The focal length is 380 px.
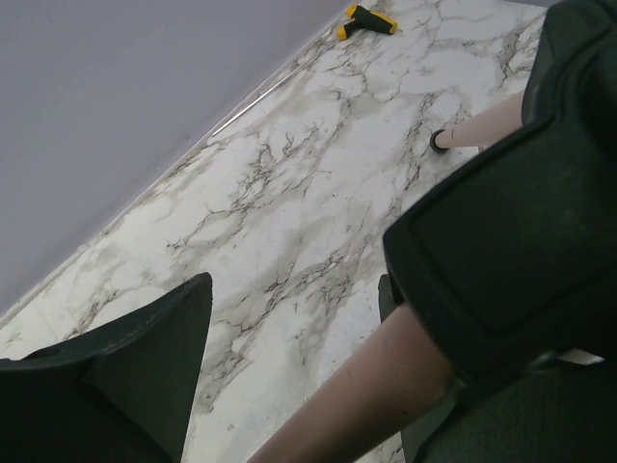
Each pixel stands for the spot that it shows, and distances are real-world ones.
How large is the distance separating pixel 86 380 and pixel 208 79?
0.43m

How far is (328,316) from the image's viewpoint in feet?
0.96

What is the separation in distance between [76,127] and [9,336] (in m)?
0.21

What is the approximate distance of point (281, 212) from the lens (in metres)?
0.36

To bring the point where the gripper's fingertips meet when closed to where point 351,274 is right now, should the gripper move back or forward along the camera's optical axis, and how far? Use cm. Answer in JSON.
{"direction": "forward", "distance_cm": 15.7}

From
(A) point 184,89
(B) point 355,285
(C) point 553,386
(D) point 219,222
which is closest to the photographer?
(C) point 553,386

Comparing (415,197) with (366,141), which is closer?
(415,197)

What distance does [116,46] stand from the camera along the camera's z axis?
1.153 ft

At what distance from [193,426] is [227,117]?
0.33 m

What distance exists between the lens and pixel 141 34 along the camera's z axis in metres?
0.36

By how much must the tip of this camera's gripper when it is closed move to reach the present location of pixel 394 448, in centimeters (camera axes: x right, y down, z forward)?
(5.9, 11.5, 8.7)

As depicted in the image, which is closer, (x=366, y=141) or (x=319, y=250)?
(x=319, y=250)

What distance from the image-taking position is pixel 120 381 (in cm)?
7.8

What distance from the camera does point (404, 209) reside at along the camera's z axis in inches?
12.77

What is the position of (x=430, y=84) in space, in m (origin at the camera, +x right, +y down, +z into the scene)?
(0.125, -0.160, 0.396)

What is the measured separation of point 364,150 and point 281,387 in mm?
228

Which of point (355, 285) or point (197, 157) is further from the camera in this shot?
point (197, 157)

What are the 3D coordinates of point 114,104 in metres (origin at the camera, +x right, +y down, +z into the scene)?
(-0.197, -0.131, 0.373)

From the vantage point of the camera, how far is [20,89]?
0.32 metres

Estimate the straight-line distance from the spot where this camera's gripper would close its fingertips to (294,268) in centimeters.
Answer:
17.3

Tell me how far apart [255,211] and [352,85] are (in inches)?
7.40

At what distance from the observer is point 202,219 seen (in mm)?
376

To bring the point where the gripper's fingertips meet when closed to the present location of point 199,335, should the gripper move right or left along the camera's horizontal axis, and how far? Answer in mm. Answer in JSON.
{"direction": "left", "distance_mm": 32}

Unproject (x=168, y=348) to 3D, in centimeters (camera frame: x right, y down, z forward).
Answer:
(-3.9, 3.1, 10.2)

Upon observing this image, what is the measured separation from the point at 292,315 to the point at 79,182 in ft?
0.87

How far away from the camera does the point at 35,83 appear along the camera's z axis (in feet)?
1.05

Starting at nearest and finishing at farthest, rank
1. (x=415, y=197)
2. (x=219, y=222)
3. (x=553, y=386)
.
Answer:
(x=553, y=386) → (x=415, y=197) → (x=219, y=222)
